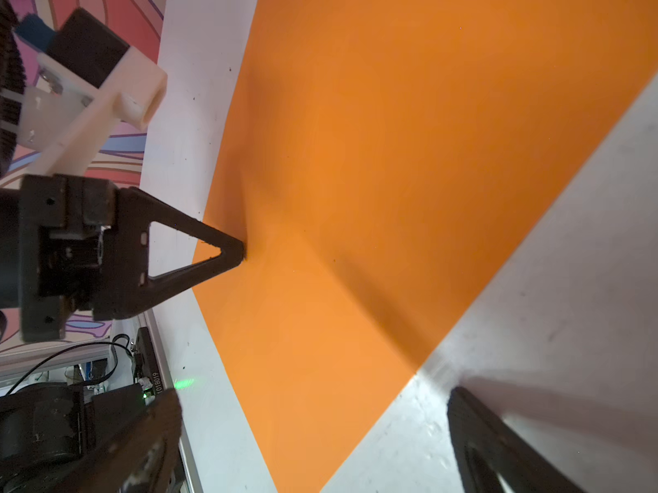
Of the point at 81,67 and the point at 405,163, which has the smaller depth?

The point at 405,163.

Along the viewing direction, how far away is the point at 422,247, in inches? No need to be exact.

About 4 in.

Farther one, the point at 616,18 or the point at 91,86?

The point at 91,86.

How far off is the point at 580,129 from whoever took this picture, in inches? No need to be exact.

About 3 in.

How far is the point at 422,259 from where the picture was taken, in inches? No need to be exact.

About 4 in.

